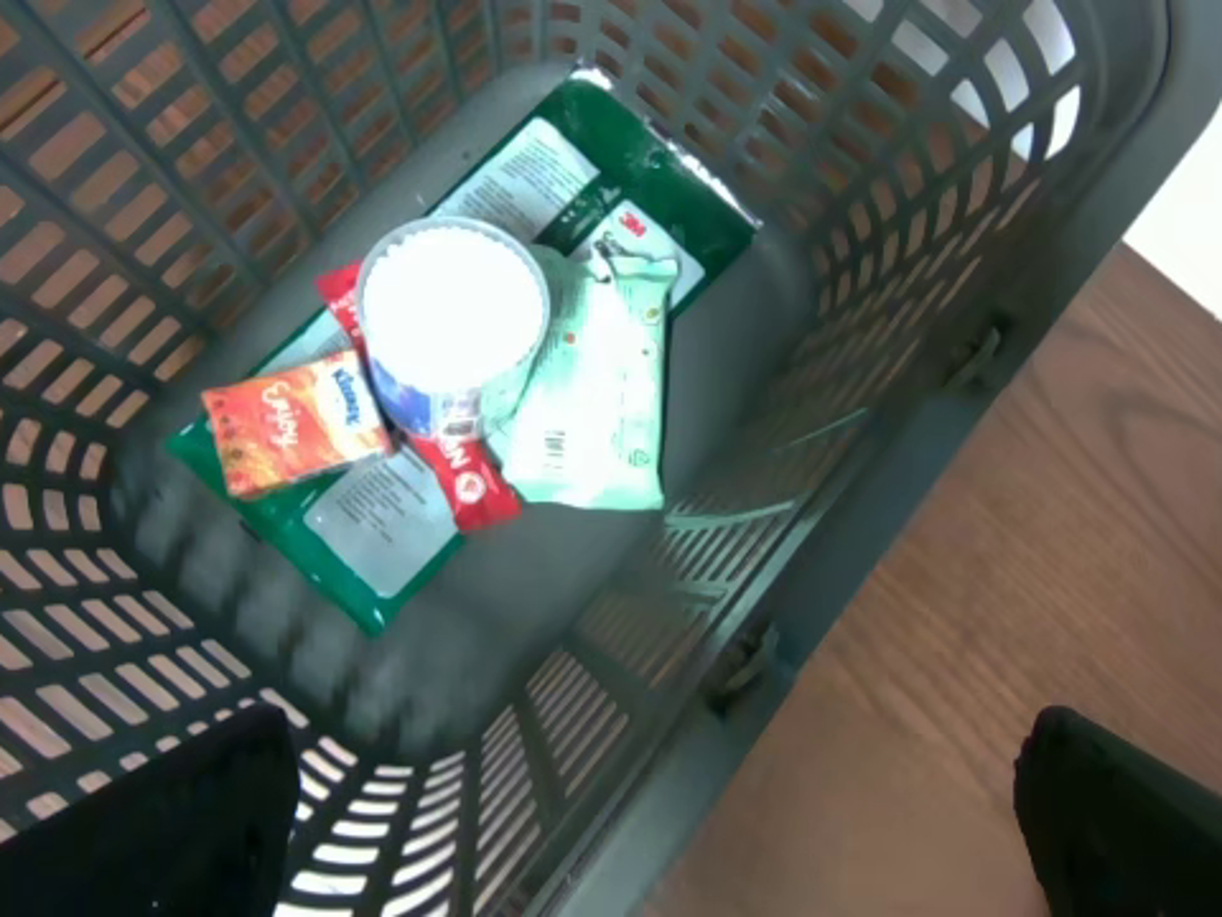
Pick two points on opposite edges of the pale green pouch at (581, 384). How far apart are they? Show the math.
Actual size ≈ 12.9 cm
Endpoints: (574, 505), (590, 258)
Size in pixels = √((590 − 574)² + (505 − 258)²) = 248 px
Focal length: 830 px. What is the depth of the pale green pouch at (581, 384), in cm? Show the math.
Distance = focal length × actual size / size in pixels = 830 × 12.9 / 248 = 43.2 cm
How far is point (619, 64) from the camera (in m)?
0.454
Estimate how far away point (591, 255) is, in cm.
44.8
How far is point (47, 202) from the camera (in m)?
0.282
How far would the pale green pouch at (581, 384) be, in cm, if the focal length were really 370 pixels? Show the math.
Distance = focal length × actual size / size in pixels = 370 × 12.9 / 248 = 19.2 cm
